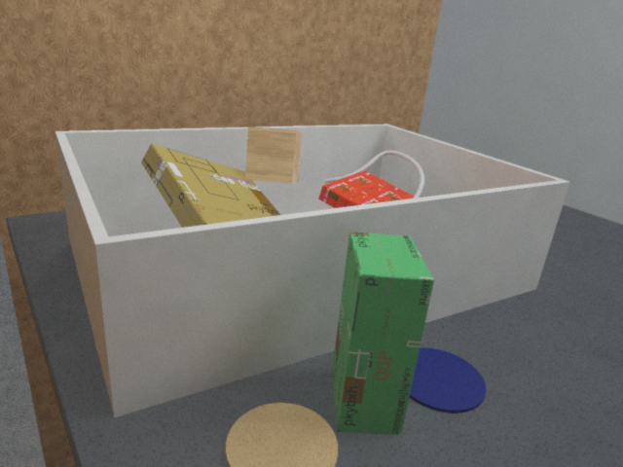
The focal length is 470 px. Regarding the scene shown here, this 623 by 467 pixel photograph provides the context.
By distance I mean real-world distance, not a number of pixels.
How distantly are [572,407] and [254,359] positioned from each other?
32.9cm

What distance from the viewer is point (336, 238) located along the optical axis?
0.47 meters

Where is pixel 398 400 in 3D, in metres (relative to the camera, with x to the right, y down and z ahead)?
(0.076, 0.146, 0.407)

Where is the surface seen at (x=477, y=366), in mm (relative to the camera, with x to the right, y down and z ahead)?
(187, 150, 525)

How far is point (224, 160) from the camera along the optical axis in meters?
0.79

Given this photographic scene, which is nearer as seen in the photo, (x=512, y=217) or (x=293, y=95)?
(x=512, y=217)

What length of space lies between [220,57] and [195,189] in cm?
57.4

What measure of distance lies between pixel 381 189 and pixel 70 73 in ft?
1.99

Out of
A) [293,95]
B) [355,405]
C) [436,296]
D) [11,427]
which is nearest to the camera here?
[355,405]

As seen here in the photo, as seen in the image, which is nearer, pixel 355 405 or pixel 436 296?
pixel 355 405

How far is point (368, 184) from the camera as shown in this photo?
72.9 cm

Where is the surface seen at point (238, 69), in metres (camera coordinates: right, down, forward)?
(-0.162, -0.366, 1.040)

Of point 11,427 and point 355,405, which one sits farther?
point 11,427

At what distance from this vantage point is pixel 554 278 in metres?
0.75

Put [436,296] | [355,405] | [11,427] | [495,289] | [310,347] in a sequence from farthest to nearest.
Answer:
1. [11,427]
2. [495,289]
3. [436,296]
4. [310,347]
5. [355,405]

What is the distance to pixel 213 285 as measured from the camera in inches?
16.30

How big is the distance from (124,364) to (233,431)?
0.362 feet

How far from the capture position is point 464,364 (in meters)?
0.52

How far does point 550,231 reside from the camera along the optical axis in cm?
66.5

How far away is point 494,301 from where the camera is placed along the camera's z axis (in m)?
0.66

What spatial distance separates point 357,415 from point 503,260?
336mm

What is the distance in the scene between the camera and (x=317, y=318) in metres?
0.50

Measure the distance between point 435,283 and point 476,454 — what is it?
8.38 inches
